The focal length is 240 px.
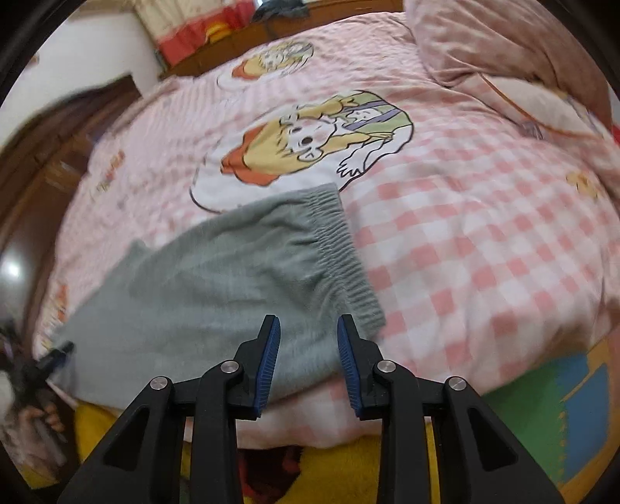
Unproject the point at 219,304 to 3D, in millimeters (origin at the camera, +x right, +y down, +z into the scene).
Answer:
(-74, 36, 183)

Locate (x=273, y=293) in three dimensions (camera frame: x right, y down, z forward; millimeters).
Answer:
(-26, 24, 168)

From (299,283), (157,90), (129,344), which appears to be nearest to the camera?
(299,283)

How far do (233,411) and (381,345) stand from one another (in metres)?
0.102

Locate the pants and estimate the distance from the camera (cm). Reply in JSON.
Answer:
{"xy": [217, 279], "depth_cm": 19.2}

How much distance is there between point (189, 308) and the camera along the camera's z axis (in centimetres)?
19.2

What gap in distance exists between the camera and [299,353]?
134 mm

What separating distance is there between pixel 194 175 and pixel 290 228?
0.902 feet

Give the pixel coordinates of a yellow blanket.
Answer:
(341,465)

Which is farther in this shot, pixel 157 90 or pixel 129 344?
pixel 157 90

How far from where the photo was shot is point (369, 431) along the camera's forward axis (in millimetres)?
112

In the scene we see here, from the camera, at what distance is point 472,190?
6.84 inches

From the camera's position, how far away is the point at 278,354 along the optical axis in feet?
0.455

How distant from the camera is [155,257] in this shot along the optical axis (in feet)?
0.749

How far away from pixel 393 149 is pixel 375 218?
99mm

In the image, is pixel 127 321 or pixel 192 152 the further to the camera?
pixel 192 152

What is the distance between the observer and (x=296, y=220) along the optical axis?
0.580 ft

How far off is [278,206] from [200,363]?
144mm

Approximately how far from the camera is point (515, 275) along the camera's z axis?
11.6cm
